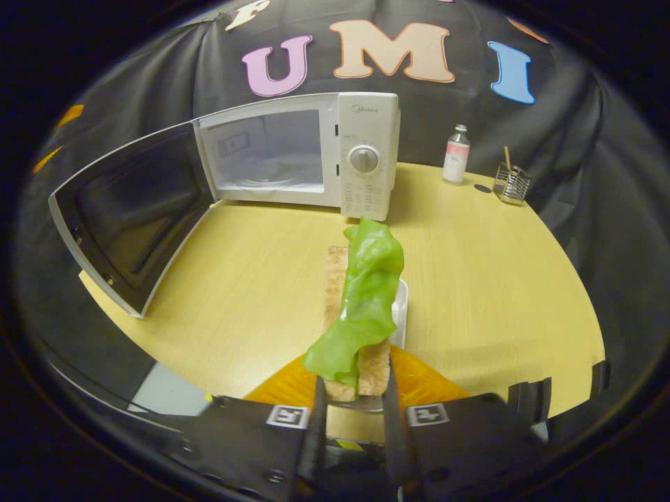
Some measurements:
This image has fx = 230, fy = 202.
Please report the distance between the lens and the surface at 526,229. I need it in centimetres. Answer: 37.1 centimetres
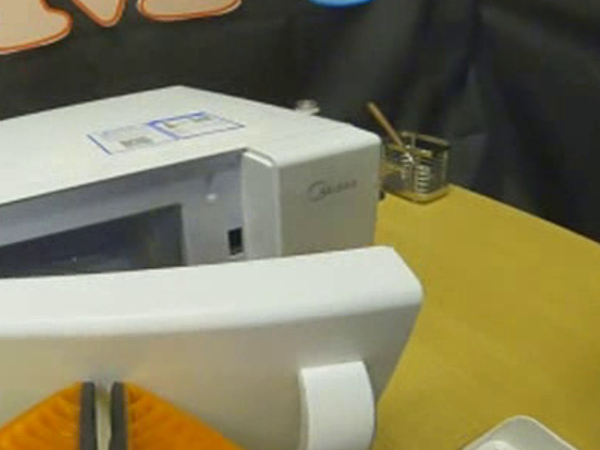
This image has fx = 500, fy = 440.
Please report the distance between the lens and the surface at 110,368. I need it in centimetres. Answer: 13.4 centimetres
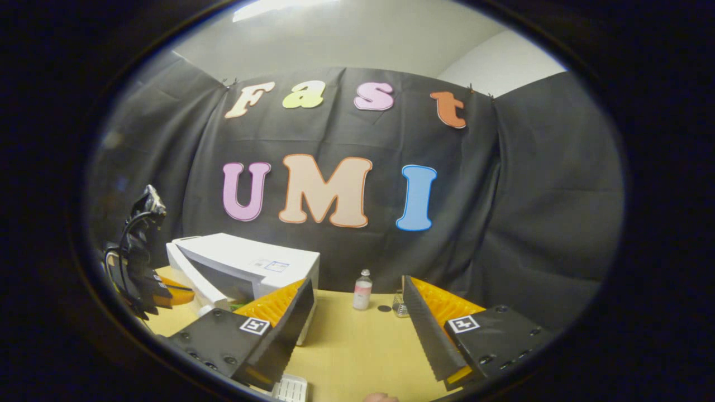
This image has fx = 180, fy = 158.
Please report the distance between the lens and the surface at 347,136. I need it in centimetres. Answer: 74.2 centimetres
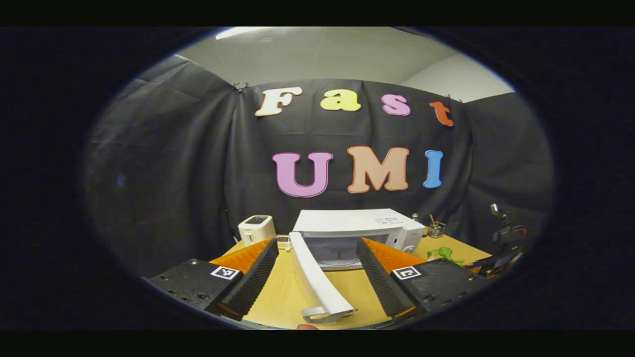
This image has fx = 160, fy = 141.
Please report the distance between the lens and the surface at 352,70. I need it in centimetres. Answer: 117.8 centimetres
